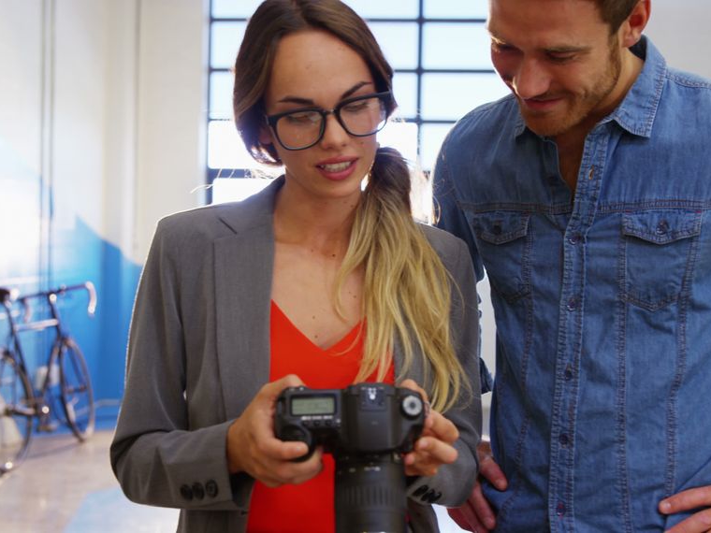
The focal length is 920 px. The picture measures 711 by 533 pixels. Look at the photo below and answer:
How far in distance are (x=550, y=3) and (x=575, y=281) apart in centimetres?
40

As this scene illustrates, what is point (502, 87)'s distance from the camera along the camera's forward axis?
8028 millimetres

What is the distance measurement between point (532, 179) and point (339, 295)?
0.35 meters

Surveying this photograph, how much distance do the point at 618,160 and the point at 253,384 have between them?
63 centimetres

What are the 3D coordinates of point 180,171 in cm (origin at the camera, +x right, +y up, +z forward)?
(-147, 80, 775)

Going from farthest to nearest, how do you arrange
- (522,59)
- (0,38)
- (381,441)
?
(0,38) > (522,59) > (381,441)

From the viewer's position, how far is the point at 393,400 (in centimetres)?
108

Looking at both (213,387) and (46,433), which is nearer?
(213,387)

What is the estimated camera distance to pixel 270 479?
111 cm

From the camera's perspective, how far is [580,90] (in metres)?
1.28

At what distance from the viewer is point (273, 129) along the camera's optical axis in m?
1.35

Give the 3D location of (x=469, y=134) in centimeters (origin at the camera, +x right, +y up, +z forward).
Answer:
(19, 23, 156)

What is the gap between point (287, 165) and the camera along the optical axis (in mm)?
1404

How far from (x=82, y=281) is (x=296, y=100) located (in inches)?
239

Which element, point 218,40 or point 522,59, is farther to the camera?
point 218,40

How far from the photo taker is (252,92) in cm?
137

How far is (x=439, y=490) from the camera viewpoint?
1.29 meters

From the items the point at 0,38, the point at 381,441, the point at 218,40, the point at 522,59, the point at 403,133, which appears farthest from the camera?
the point at 218,40

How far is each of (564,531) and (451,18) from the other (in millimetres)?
7253

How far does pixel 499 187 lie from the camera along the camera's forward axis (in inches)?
58.0

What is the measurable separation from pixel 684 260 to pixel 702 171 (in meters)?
0.13

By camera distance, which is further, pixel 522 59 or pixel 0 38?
pixel 0 38

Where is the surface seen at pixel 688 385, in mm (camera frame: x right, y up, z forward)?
(490, -176, 1337)
